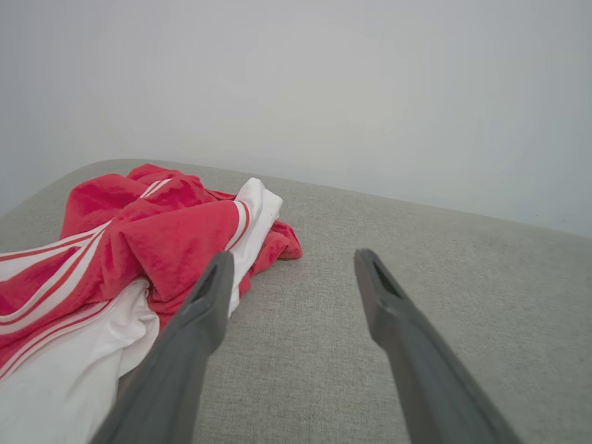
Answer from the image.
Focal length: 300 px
Operator: If I'm looking through this camera, how far away is point (123, 141)?
Robot: about 54.0 cm
Operator: If I'm looking through this camera, how far away is point (511, 332)?
Robot: about 25.3 cm
Operator: If I'm looking through this camera, how far away is point (573, 92)?
Robot: about 48.4 cm
